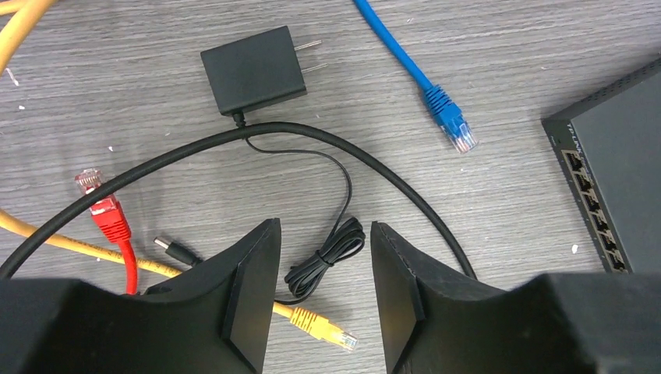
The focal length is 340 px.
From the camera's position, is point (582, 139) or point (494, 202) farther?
point (494, 202)

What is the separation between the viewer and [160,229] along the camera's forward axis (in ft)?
0.704

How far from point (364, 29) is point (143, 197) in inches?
6.71

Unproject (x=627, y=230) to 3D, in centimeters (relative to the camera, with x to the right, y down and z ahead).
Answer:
(17.4, 2.5, 19.5)

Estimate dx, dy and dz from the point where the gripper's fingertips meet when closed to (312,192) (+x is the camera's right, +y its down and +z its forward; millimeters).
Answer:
(-8, -15, 64)

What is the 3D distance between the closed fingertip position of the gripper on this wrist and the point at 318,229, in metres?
0.068

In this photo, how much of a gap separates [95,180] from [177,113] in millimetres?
66

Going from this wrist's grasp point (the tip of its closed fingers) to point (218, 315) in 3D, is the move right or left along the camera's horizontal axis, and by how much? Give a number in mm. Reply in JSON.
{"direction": "left", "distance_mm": 20}

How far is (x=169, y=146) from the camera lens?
0.206m

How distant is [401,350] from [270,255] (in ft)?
0.197

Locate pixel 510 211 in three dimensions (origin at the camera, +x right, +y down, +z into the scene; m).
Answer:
(0.118, 0.015, 0.218)

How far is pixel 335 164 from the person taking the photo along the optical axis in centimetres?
21.0

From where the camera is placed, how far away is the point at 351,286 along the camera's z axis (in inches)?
8.82

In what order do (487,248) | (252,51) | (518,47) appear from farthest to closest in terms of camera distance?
(487,248), (518,47), (252,51)

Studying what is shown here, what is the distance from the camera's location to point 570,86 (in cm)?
20.6

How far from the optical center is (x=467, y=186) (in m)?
0.215

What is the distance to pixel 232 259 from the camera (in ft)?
0.320

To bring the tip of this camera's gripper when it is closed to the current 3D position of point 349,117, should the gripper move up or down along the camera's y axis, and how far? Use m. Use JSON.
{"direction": "up", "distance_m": 0.061}

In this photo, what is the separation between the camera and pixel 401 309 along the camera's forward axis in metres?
0.086

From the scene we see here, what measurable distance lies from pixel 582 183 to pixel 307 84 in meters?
0.178

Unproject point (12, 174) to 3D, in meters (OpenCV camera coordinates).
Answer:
(-0.197, -0.009, 0.206)

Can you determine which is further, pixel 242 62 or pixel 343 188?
pixel 343 188

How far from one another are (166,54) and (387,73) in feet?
0.433

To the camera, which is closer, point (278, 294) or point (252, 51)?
point (252, 51)

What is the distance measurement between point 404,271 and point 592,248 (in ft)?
0.683

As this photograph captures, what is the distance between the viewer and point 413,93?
0.671ft

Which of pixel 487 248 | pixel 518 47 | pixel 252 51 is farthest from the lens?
pixel 487 248
